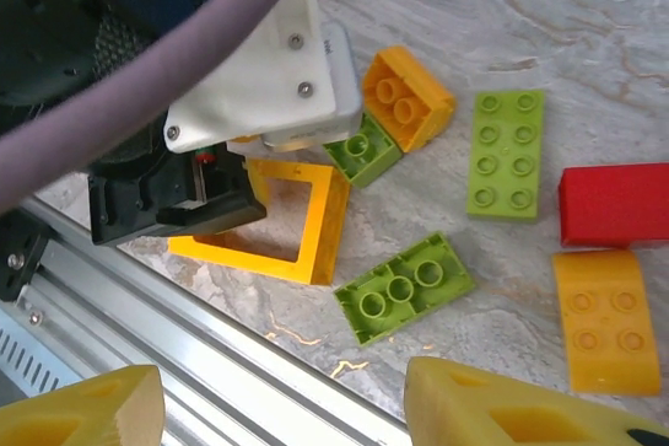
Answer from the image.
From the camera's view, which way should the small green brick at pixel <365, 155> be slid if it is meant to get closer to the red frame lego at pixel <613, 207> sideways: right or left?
Right

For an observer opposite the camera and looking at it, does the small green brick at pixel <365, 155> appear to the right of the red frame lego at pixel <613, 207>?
Yes

